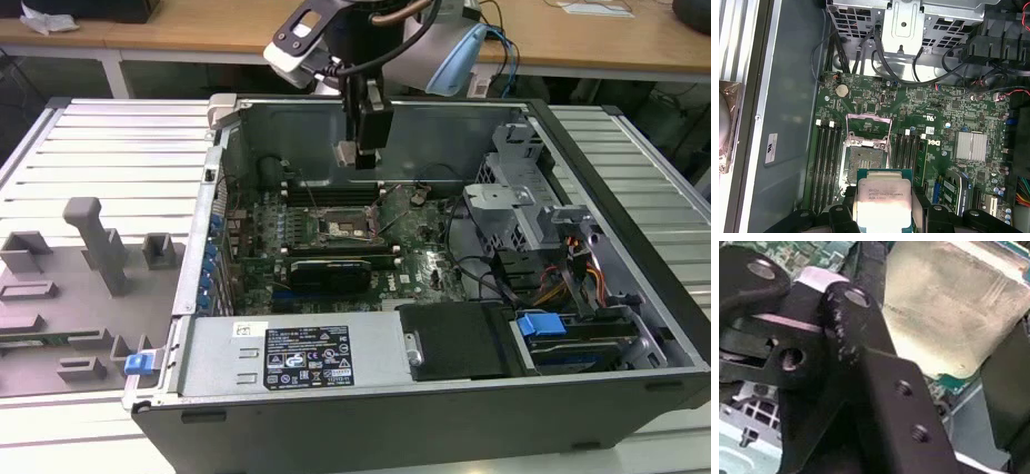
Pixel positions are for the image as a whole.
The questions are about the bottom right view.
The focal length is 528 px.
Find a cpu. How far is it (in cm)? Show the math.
Pixel: (959, 298)
Edges: (887, 255), (1008, 332)
Apparent size = √((1008 - 887)² + (332 - 255)²) = 143 px
Physical size ≈ 4.2 cm
Depth = focal length · physical size / apparent size = 528 · 4.2 / 143 = 15.5 cm
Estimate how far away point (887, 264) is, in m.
0.139
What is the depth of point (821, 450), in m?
0.094
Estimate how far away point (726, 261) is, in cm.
10.0
